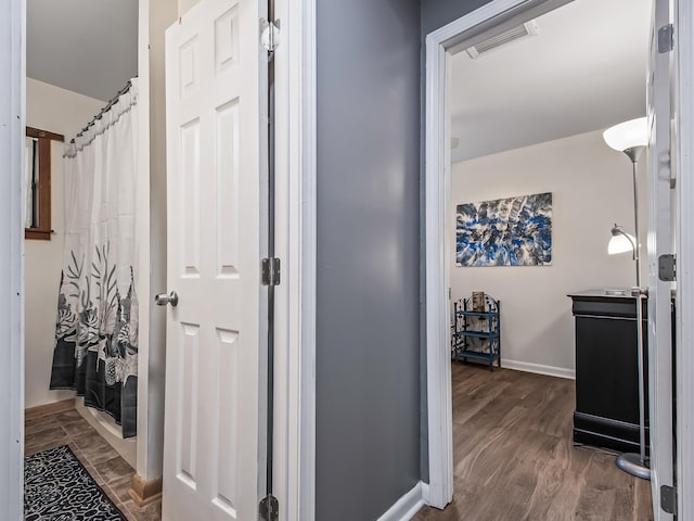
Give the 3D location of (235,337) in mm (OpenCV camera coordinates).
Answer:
(-371, 255, 1237)

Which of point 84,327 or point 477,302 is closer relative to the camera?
point 84,327

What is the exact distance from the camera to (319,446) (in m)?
1.19

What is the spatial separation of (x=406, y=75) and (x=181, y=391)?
1.63 meters

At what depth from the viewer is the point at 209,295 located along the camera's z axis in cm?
133

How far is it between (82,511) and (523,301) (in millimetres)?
4056

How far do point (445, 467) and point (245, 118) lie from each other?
1.64 m

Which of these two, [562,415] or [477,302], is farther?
[477,302]

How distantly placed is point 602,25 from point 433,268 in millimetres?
1845

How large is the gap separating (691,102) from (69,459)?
3.13m

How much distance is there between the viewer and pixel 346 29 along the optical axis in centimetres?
134

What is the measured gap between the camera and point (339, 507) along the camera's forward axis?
1268 millimetres

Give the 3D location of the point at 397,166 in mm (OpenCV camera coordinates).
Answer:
(216, -402, 1588)

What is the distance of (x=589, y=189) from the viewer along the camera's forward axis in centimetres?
372

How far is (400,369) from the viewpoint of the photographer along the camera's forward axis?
62.6 inches

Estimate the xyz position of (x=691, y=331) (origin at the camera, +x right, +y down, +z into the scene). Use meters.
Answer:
(0.99, 0.20, 1.07)

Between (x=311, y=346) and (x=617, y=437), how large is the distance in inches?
83.2

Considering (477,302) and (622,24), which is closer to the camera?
(622,24)

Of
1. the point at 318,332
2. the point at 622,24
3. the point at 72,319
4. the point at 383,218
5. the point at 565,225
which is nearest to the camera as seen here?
the point at 318,332

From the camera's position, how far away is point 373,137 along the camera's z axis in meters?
1.45

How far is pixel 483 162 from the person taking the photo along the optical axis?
4516 mm

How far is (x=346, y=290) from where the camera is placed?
1.32 meters

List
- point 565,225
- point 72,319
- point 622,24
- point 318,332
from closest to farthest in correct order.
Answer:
1. point 318,332
2. point 622,24
3. point 72,319
4. point 565,225
